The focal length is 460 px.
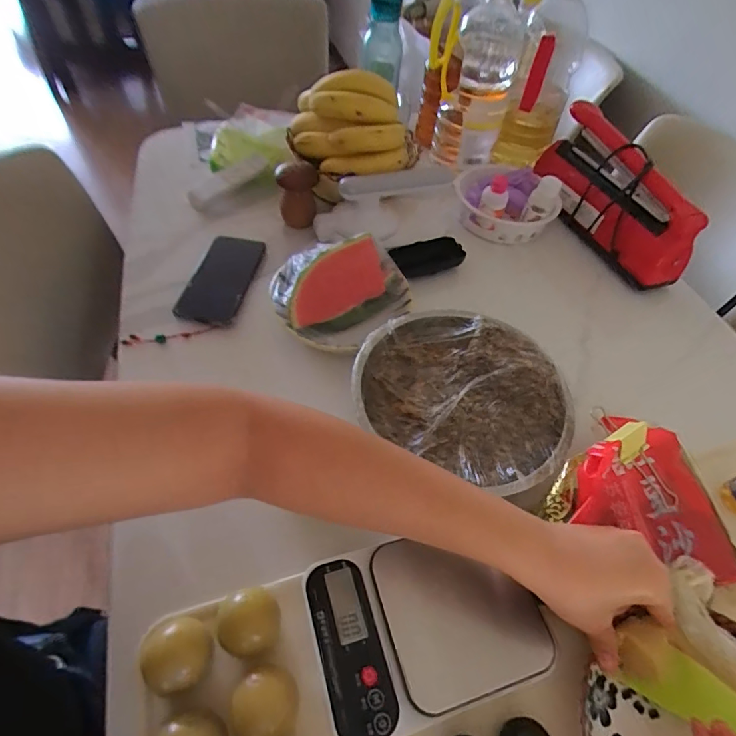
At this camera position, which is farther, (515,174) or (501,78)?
(515,174)

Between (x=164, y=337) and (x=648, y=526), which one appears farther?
(x=164, y=337)

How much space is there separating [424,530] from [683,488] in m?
0.25

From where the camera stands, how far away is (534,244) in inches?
27.07

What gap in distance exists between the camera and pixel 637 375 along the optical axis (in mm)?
609

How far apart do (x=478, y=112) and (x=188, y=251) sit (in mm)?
496

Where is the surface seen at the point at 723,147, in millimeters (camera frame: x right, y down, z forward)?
(562, -349, 719)

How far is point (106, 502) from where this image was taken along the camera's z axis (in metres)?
0.25

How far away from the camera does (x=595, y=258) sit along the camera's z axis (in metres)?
0.66

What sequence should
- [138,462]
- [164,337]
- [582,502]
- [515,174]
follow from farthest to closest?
[515,174] → [164,337] → [582,502] → [138,462]

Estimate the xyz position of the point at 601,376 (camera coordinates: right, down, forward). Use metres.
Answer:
(0.300, 0.011, 0.585)

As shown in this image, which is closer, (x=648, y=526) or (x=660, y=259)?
(x=648, y=526)

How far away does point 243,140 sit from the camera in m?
0.76

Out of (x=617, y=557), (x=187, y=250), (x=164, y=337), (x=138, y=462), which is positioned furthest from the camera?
(x=187, y=250)

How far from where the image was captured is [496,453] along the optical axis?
0.43 meters

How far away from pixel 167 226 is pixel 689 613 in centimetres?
80.4

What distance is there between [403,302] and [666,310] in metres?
0.39

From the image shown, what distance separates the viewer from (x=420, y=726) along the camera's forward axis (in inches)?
12.88

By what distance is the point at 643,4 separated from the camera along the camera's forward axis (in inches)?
43.16

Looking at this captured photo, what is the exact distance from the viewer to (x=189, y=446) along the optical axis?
0.28 metres

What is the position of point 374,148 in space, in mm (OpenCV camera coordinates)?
(10, -315, 651)

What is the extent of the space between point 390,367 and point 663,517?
28.0 centimetres

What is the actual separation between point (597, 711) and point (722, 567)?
0.507 feet
